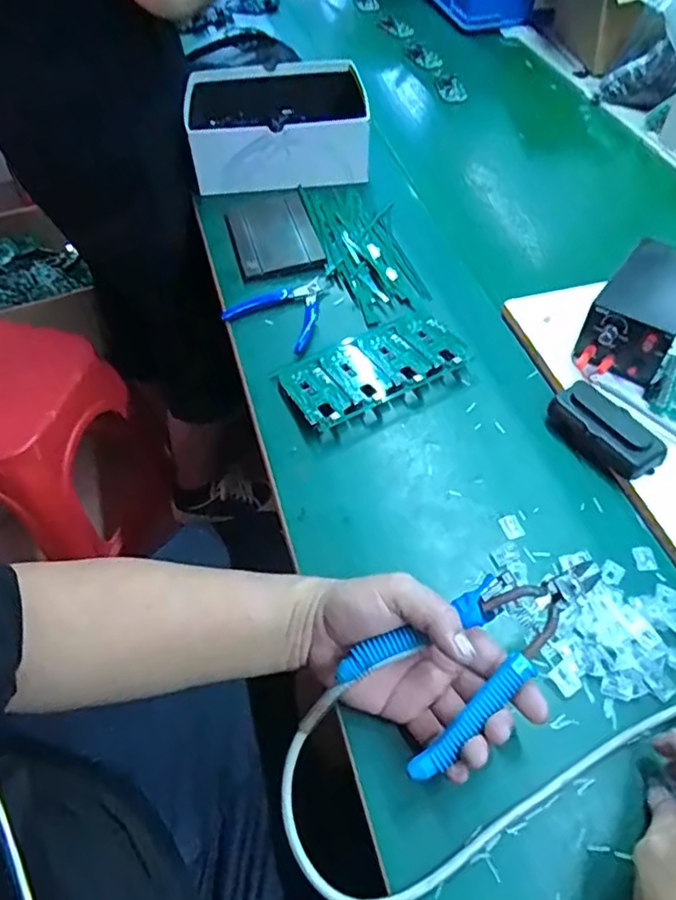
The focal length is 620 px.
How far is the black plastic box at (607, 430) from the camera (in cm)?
57.9
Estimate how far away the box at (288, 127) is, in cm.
92.4
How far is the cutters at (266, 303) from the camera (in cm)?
71.7
